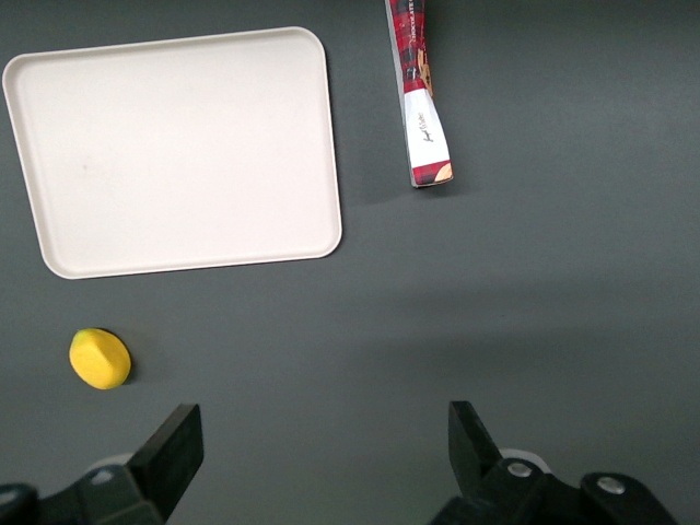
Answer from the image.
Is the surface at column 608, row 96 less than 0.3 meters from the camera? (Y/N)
N
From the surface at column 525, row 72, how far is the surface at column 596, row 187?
0.162 meters
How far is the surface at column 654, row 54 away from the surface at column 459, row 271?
0.332 meters
